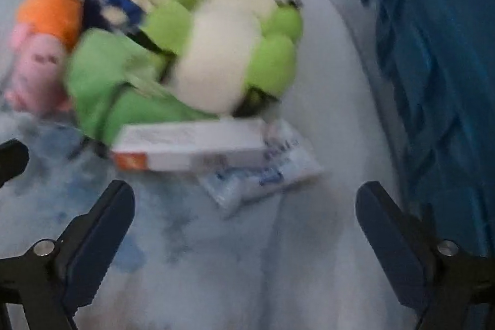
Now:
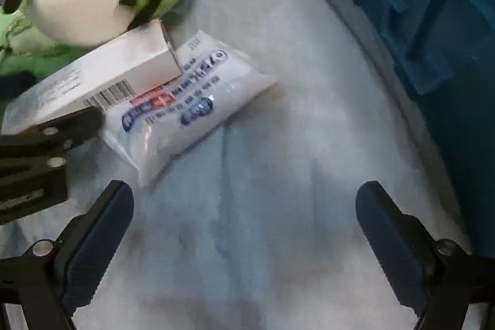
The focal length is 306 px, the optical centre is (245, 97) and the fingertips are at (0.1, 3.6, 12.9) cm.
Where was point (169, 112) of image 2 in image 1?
[253, 175]
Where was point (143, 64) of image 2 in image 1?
[245, 150]
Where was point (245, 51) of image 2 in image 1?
[311, 141]
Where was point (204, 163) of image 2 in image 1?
[265, 211]
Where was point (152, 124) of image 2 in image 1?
[240, 180]
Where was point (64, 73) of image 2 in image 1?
[182, 126]
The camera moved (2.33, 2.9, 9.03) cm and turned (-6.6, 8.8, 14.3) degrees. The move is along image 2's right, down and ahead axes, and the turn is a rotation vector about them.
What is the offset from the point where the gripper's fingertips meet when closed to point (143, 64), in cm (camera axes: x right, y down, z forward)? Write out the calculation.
Same point in image 1: (245, 150)
Lens distortion: small
Corrected for the turn = (245, 150) rotated by (6.6, -8.8, -14.3) degrees = (207, 119)
Parallax in x = 207 − 143 = 64 px
Pixels from centre = 207 − 245 = -38 px
Depth = (focal length × move right − pixels from centre × move ahead) ÷ parallax = (306 × 2.33 − (-38) × 9.03) ÷ 64 = (712.98 − (-343.14)) ÷ 64 = 1056.12 ÷ 64 = 16.5 cm
Right of the camera ≈ -5.8 cm
Down from the camera ≈ -1.9 cm
Offset = (right, down, depth) − fingertips = (-5.8, -1.9, 16.5) − (0.1, 3.6, 12.9) = (-5.9, -5.5, 3.6) cm
Between the fingers? no
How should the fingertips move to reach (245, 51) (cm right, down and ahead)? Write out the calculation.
Same point in image 1: (311, 141)
Lens distortion: small
Corrected for the turn = (311, 141) rotated by (6.6, -8.8, -14.3) degrees = (267, 94)
Parallax in y = 94 − 51 = 43 px
Pixels from centre = 94 − 97 = -3 px
Depth = (focal length × move down − pixels from centre × move ahead) ÷ parallax = (306 × 2.9 − (-3) × 9.03) ÷ 43 = (887.4 − (-27.09)) ÷ 43 = 914.49 ÷ 43 = 21.3 cm
Right of the camera = (x − centre x) × depth ÷ focal length = (245 − 245) × 21.3 ÷ 306 = 0.0 cm
Down from the camera = (y − centre y) × depth ÷ focal length = (51 − 97) × 21.3 ÷ 306 = -3.2 cm
Offset = (right, down, depth) − fingertips = (0.0, -3.2, 21.3) − (0.1, 3.6, 12.9) = (-0.1, -6.8, 8.4) cm
Between the fingers? no
